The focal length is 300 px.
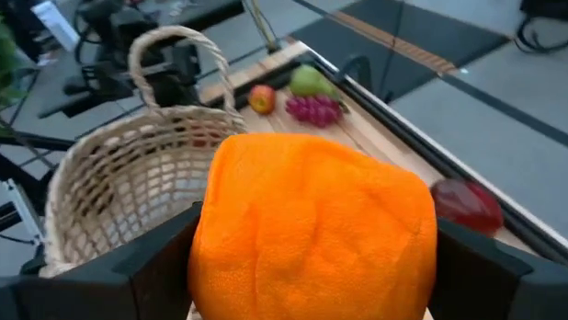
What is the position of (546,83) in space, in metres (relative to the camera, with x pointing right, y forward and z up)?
(1.413, 1.623, 0.413)

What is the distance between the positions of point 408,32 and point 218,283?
2.664 meters

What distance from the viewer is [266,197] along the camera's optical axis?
0.077 metres

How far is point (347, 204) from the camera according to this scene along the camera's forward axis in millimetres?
77

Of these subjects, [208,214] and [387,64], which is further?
[387,64]

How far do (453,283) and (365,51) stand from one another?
2451 millimetres

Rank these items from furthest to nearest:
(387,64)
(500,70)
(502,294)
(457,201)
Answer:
(387,64), (500,70), (457,201), (502,294)

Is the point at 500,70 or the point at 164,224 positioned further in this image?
the point at 500,70

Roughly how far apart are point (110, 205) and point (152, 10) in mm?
873

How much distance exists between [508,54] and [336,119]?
1866 mm

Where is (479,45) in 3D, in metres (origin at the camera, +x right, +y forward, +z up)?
(1.296, 1.992, 0.759)

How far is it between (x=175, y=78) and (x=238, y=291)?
44.8 cm

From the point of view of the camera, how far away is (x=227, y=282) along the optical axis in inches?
2.88

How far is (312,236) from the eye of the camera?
0.074 meters

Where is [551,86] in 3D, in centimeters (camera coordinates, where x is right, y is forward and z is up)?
(142.1, 160.0, 38.7)

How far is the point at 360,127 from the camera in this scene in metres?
0.593

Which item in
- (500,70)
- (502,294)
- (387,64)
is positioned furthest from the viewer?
(387,64)

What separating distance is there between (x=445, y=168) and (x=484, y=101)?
1496 mm

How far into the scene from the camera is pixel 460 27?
7.217 feet

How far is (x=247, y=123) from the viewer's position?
69.6cm

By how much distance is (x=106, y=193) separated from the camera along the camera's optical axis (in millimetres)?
459

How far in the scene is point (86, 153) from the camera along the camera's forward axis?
377 mm

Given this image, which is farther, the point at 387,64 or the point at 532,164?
the point at 387,64
